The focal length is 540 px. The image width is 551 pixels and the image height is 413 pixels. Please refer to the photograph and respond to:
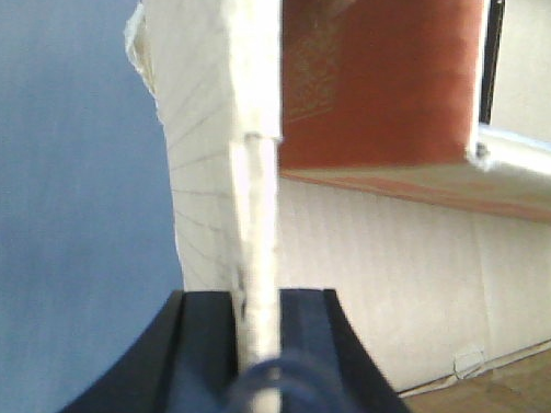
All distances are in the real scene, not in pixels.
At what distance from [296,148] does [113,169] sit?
296 mm

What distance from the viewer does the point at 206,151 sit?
110 mm

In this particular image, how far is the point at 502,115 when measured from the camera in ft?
0.972

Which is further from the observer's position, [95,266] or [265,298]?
[95,266]

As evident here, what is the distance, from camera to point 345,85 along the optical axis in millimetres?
190

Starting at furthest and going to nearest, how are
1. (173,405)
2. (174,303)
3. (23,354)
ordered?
(23,354) > (174,303) > (173,405)

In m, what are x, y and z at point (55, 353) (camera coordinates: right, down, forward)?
(-0.185, 0.123, 0.456)

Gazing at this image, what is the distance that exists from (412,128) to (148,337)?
94 mm

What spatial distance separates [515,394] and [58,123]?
0.411 metres

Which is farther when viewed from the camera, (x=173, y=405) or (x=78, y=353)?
(x=78, y=353)

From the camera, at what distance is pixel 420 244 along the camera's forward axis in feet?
0.991

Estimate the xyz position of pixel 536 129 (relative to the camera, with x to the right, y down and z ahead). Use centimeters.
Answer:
(14.3, -4.3, 30.7)

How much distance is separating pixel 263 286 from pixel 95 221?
420 mm

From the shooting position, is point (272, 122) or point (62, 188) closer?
point (272, 122)

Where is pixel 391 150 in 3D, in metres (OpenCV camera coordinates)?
(0.034, -0.016, 0.160)

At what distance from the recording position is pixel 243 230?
8.5cm

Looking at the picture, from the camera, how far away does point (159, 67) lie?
169mm

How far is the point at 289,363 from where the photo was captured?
0.269ft

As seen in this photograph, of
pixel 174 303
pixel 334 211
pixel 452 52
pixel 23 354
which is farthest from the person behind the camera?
pixel 23 354

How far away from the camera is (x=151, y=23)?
6.91 inches

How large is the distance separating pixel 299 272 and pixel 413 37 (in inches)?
6.19

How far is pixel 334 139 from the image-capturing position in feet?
0.643

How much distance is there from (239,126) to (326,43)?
140mm
